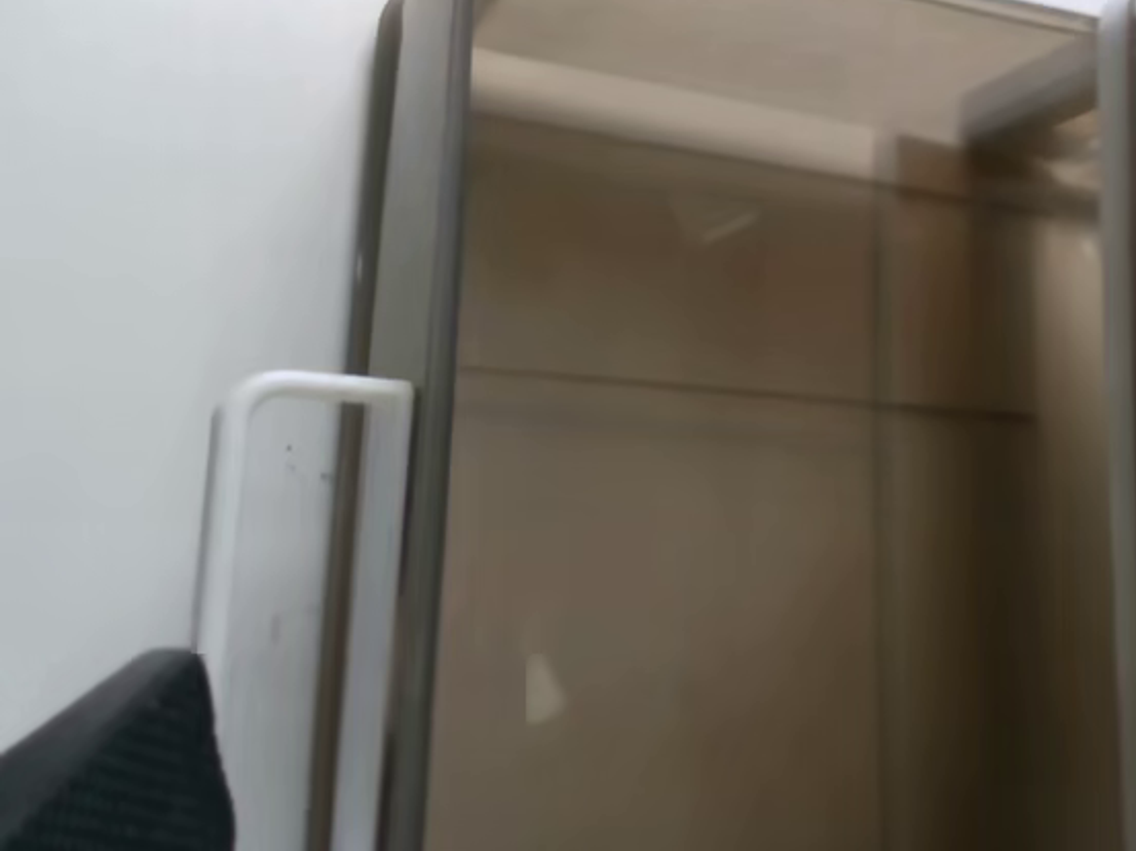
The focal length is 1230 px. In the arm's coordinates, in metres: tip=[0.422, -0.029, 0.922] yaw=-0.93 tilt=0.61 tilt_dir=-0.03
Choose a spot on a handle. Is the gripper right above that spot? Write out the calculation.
Handle: at (280, 541)
Spot straight below the gripper: (415, 578)
Offset right in the image: about -0.015 m
Offset up in the image: about 0.004 m
Image right, in the arm's axes = (cos(yaw), sin(yaw)) = (cos(-0.93), sin(-0.93)) = (0.598, -0.802)
Image up, in the arm's axes = (-sin(yaw), cos(yaw)) = (0.802, 0.598)
Move = offset right * image right + offset up * image up = -0.015 * (0.598, -0.802) + 0.004 * (0.802, 0.598) = (-0.006, 0.014) m
Target = tip + move = (0.422, -0.029) + (-0.006, 0.014) = (0.416, -0.015) m
Length of the move = sqrt((-0.006)^2 + 0.014^2) = 0.015 m
Lined up (within 0.02 m)? 0.015 < 0.02, so yes
